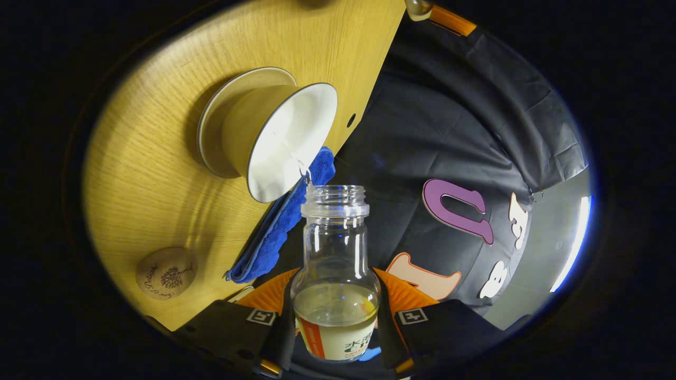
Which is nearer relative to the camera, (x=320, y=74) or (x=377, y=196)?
(x=320, y=74)

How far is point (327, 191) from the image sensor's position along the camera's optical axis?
9.3 cm

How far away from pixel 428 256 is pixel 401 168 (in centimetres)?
36.1

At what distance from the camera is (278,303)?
0.075 m

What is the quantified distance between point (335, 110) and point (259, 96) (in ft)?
0.220

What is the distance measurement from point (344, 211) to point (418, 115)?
0.594 metres

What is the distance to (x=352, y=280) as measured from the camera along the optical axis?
3.53 inches

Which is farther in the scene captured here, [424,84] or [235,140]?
[424,84]

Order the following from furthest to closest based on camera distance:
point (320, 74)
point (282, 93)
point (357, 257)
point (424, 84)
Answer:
point (424, 84) → point (320, 74) → point (357, 257) → point (282, 93)

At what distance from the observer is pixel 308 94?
0.280ft

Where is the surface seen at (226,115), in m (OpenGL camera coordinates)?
(-0.067, 0.053, -0.074)

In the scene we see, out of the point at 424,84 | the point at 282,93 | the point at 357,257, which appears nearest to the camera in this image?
the point at 282,93

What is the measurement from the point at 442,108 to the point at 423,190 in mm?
366

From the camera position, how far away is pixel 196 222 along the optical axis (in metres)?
0.125

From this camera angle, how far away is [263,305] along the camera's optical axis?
70mm

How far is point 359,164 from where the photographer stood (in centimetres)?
56.3

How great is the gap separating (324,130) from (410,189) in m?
0.469

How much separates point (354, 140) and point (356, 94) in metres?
0.204

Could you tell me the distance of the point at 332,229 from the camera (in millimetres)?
93

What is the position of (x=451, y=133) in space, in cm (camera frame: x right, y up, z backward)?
(40.9, 24.8, -47.7)

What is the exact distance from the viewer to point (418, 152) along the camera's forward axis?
0.511 m

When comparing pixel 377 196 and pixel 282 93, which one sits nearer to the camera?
pixel 282 93

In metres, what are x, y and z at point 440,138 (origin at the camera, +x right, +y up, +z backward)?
(0.358, 0.222, -0.487)
